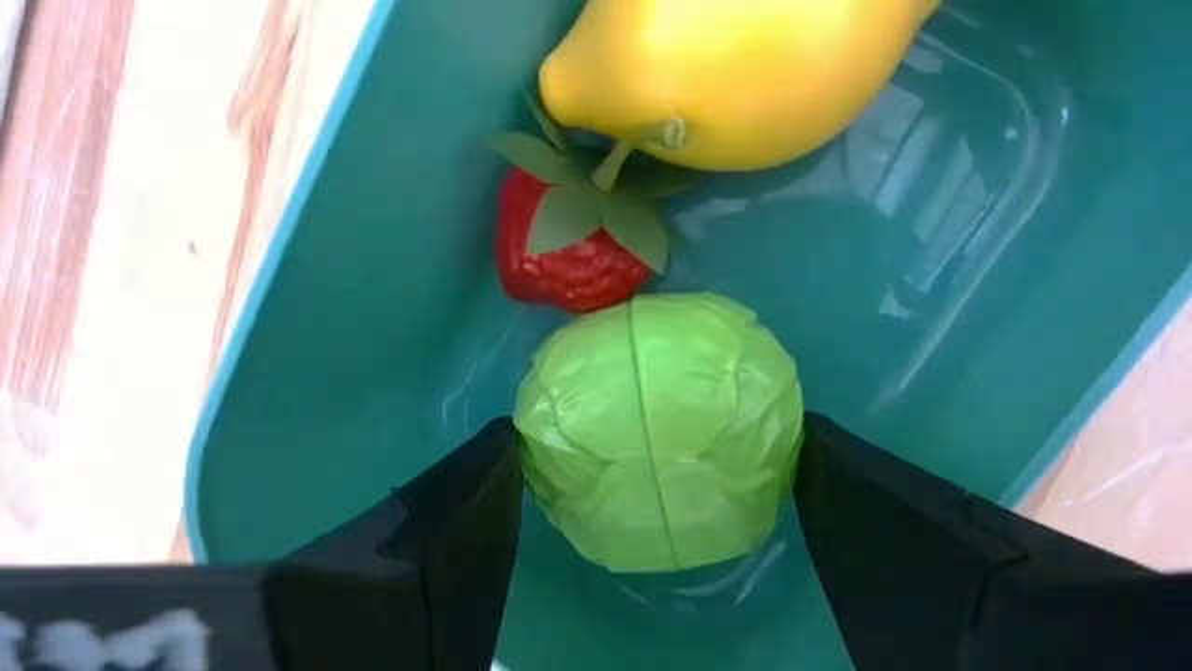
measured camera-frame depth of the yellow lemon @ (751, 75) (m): 0.083
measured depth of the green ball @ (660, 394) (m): 0.086
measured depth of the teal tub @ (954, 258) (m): 0.114
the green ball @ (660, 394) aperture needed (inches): 1.7
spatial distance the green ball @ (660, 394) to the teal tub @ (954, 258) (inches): 2.7
